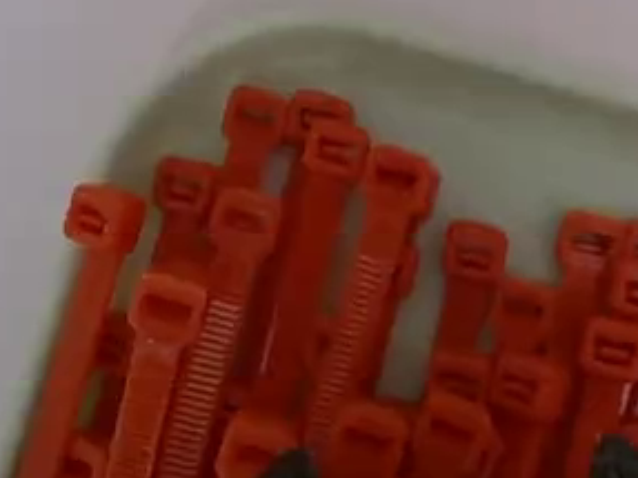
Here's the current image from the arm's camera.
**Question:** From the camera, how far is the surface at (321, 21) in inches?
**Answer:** 5.3 in

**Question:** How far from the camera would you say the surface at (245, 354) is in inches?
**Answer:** 5.2 in

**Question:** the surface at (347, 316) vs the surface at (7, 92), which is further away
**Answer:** the surface at (7, 92)

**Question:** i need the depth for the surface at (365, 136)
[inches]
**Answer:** 5.1 in

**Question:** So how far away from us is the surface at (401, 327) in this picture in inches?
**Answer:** 5.3 in

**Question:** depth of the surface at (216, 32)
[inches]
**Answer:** 5.6 in

